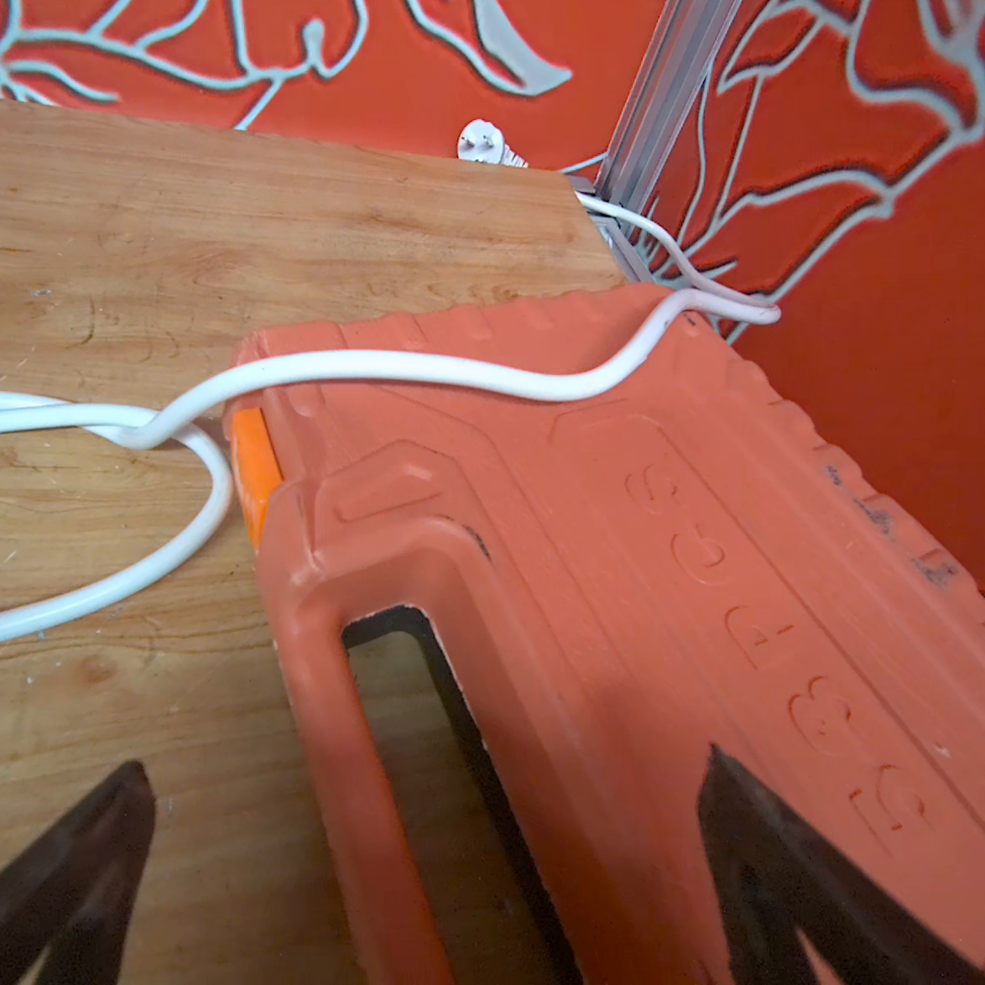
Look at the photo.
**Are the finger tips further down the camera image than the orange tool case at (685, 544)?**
Yes.

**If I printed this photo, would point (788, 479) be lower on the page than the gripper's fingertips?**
No.

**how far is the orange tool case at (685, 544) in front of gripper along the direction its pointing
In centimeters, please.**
Looks like 7 centimeters.

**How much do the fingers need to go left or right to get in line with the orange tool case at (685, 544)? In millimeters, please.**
About 69 millimeters to the right, I think.

